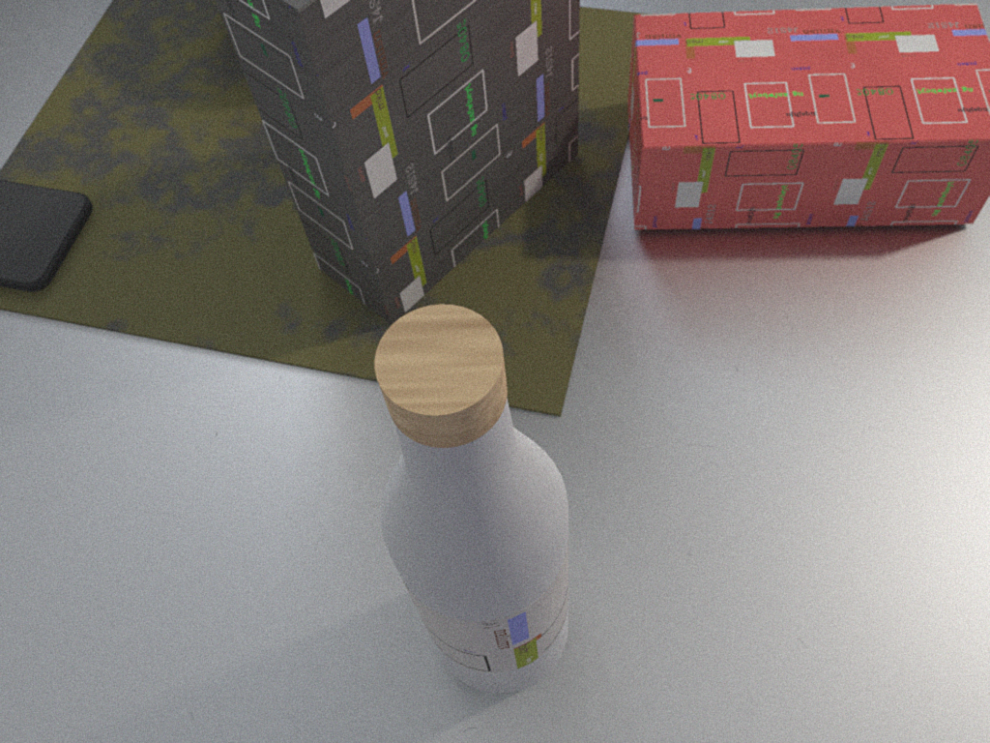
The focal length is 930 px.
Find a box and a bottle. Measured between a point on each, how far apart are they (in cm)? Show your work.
Box: pixel (809, 117), depth ~ 46.4 cm
Bottle: pixel (472, 503), depth ~ 25.3 cm
Offset across the image ~ 23.0 cm
Depth offset = 46.4 - 25.3 = 21.1 cm
Total distance = sqrt(offset across the image**2 + depth offset**2) = sqrt(23.0**2 + 21.1**2) = 31.2 cm
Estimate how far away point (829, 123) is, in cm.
46.1
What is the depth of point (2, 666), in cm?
42.2
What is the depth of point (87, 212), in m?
0.545
